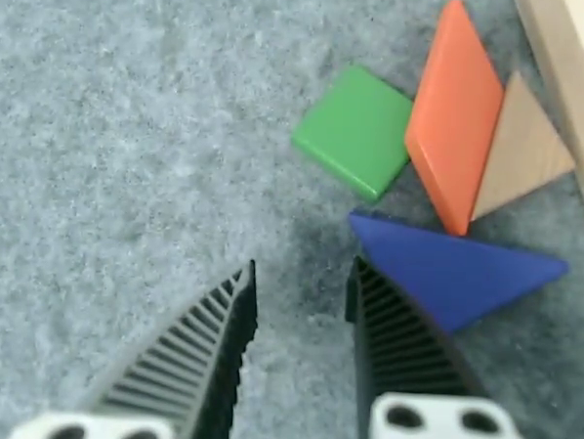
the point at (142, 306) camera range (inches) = 6.0
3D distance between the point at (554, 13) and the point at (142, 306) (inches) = 6.2
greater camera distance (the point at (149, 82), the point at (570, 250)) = point at (149, 82)
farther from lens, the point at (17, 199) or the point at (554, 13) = point at (17, 199)
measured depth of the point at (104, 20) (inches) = 6.8
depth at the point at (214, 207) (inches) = 6.0
